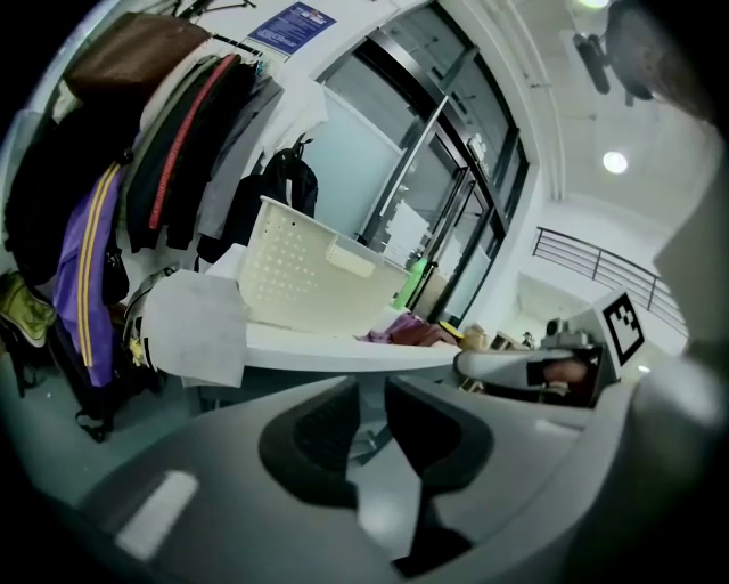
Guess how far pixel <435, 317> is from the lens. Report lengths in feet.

Roughly 8.2 ft.

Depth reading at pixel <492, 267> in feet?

Roughly 9.3 ft.

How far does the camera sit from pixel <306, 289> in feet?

Roughly 0.7 ft.

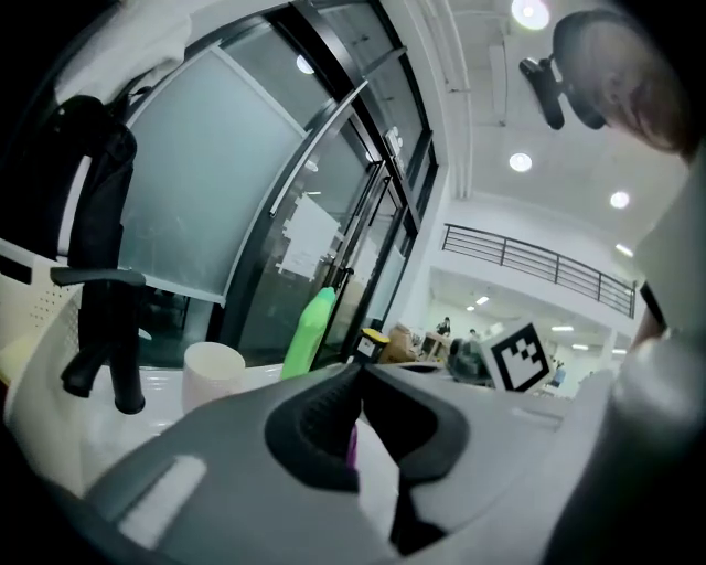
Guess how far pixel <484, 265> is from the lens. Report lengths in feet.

Roughly 11.6 ft.

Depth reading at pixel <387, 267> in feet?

Roughly 8.6 ft.

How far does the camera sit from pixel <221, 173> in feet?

Roughly 2.1 ft.

